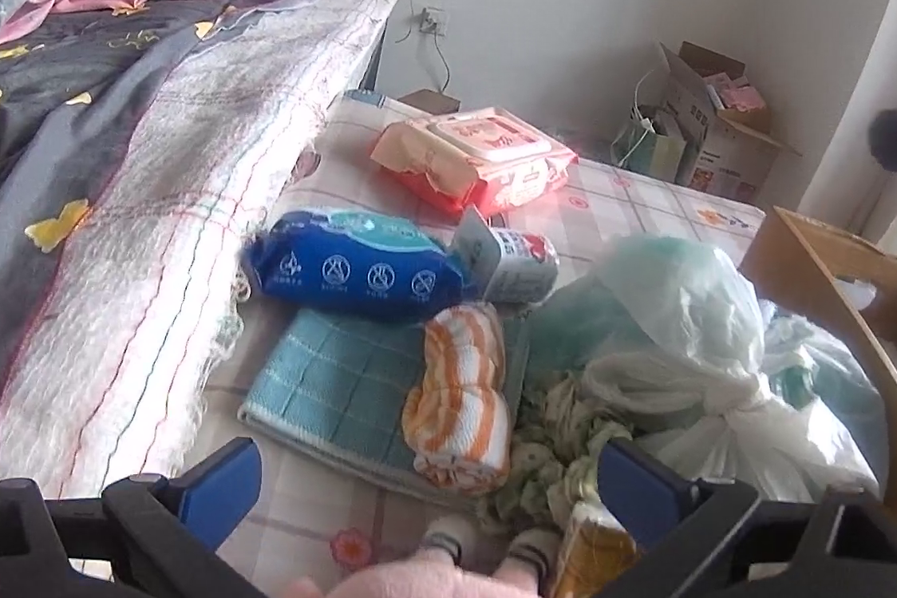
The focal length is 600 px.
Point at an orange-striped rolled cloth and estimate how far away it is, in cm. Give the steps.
Position in the image: (464, 401)
Edge pixels: (403, 405), (503, 396)
Apparent size = sqrt((503 - 403)^2 + (405 - 396)^2) = 100 px
True size ≈ 5.1 cm
Distance from the camera = focal length * true size / apparent size = 600 * 5.1 / 100 = 30.6 cm
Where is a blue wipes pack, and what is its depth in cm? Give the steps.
Position in the image: (352, 273)
Edge pixels: (251, 246), (469, 279)
Apparent size = sqrt((469 - 251)^2 + (279 - 246)^2) = 220 px
True size ≈ 13.3 cm
Distance from the camera = focal length * true size / apparent size = 600 * 13.3 / 220 = 36.3 cm
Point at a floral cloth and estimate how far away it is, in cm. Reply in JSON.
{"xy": [551, 449], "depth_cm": 29.2}
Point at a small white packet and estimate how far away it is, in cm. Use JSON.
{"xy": [515, 257], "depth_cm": 39.7}
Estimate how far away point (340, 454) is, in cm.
28.9
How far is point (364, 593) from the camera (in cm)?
18.8
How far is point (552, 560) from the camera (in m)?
0.237
